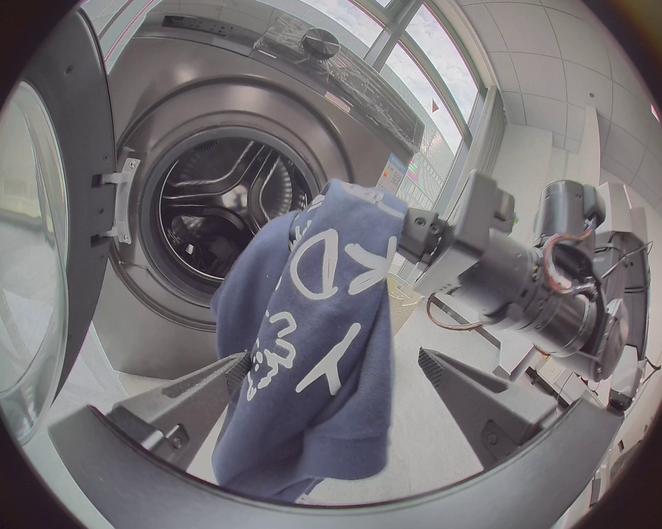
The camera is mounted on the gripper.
Prompt: In the actual world, the spot at <196, 200> is how far from the spot at <478, 349>? Report lengths in cm.
Response: Just about 234.1 cm.

Prompt: In the actual world, the spot at <187, 369> is how far from the spot at <229, 125>? Report lengths in cm.
Response: Just about 53.4 cm.

Prompt: In the actual world, the spot at <273, 245> is how far from the spot at <296, 312>? Report lengths in cm.
Response: Just about 5.2 cm.

